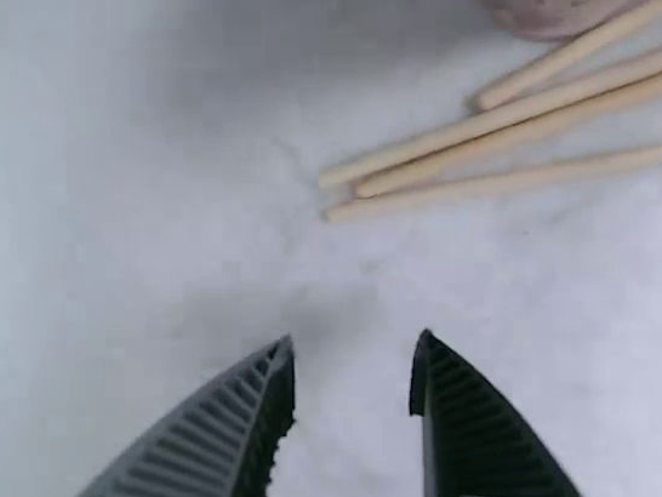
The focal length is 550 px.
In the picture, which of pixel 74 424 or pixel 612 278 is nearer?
pixel 612 278

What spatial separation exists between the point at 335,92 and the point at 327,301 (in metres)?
0.07

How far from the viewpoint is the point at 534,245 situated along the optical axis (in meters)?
0.16

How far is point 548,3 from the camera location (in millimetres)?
134

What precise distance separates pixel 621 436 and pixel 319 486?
4.11 inches

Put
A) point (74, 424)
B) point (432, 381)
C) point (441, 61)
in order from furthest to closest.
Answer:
point (74, 424) > point (441, 61) > point (432, 381)

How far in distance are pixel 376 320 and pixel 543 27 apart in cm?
9.7

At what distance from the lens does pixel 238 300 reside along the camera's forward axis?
189mm

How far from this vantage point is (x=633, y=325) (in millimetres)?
156

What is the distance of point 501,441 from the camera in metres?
0.09

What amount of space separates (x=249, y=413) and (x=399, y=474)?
4.40 inches

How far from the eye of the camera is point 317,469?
20.2 cm

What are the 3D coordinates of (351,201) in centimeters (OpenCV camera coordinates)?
(0.6, -1.4, 16.8)

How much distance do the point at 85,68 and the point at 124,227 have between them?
0.05 meters

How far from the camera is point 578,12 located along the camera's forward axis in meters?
0.13

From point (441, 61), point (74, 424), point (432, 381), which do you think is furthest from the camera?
point (74, 424)

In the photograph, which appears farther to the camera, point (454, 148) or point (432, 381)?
point (454, 148)

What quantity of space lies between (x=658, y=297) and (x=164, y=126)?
0.16 m

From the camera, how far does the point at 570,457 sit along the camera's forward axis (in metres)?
0.17

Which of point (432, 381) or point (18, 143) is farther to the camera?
point (18, 143)

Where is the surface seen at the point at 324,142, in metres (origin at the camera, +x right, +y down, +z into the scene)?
(-0.002, -0.032, 0.164)

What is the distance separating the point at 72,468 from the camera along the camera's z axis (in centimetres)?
23.3

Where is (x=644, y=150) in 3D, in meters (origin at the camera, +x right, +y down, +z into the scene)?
(0.082, -0.025, 0.142)
